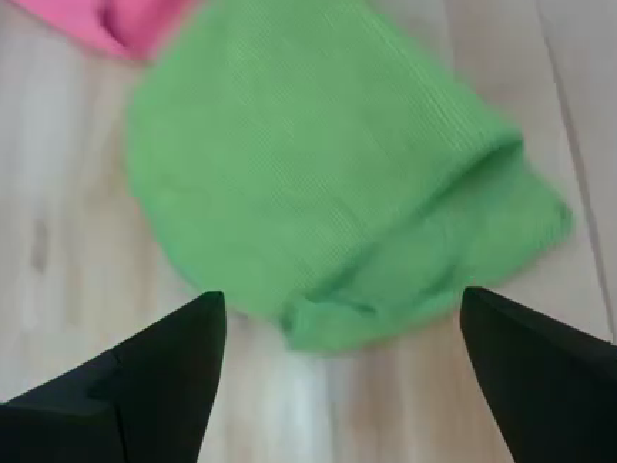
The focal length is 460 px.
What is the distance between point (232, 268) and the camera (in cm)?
21.9

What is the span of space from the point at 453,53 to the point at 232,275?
162mm

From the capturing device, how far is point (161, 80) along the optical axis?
0.244 metres

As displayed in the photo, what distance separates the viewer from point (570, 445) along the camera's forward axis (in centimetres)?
7.1

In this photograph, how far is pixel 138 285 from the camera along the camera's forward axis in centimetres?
25.7

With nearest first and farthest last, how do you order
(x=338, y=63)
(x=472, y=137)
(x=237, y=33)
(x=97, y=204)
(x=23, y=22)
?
(x=472, y=137) < (x=338, y=63) < (x=237, y=33) < (x=97, y=204) < (x=23, y=22)

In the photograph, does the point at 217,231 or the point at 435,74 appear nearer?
the point at 435,74

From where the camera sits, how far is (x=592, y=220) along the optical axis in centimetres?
20.5

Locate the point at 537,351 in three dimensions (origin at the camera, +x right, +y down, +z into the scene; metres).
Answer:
(0.038, 0.020, 0.078)

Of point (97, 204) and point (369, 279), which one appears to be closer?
point (369, 279)

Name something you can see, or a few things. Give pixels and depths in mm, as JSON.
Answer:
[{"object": "towel", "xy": [322, 183], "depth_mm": 206}]

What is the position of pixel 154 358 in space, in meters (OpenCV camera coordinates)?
(-0.024, 0.020, 0.070)

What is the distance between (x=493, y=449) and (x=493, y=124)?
0.133 meters

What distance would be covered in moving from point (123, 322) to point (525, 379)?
22.3cm

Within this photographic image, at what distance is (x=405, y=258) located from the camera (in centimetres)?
20.5

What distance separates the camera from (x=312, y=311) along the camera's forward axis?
21.1cm

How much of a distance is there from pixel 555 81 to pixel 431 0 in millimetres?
81

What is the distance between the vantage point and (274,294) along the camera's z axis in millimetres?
212
